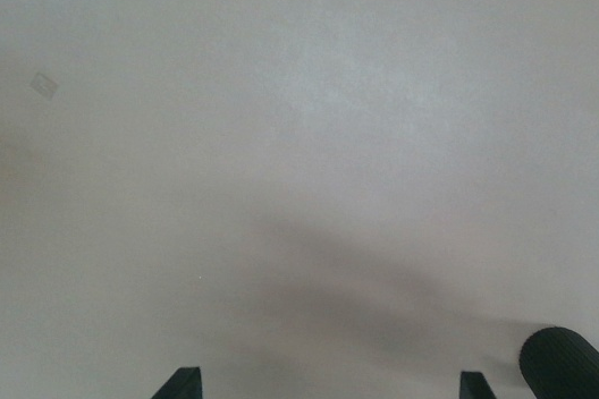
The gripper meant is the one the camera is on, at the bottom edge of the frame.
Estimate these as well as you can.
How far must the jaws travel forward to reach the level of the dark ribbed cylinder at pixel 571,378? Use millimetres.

~288 millimetres

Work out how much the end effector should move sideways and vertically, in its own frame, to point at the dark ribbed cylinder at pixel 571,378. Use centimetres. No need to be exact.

24 centimetres right, then 14 centimetres down

